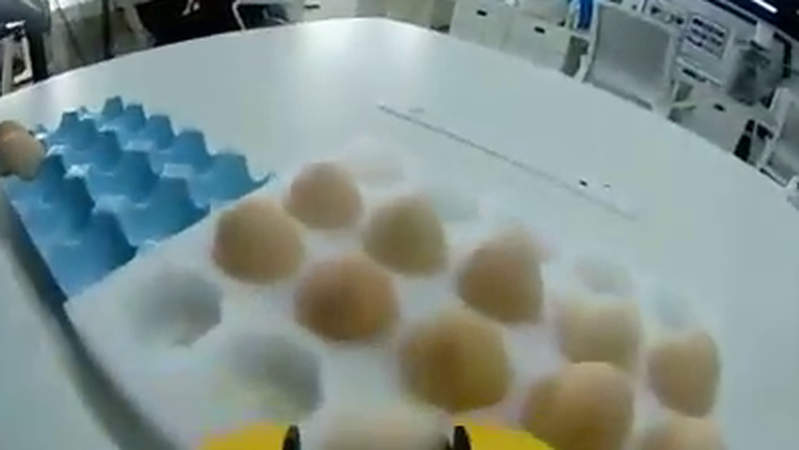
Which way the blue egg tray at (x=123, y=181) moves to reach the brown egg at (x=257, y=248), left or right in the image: right.
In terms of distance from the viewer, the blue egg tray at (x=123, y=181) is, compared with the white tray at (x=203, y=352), farther.
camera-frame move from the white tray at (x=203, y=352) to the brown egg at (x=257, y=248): 1.2 centimetres right, 3.8 centimetres up and 3.7 centimetres forward
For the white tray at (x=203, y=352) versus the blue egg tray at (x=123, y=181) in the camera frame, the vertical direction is down.
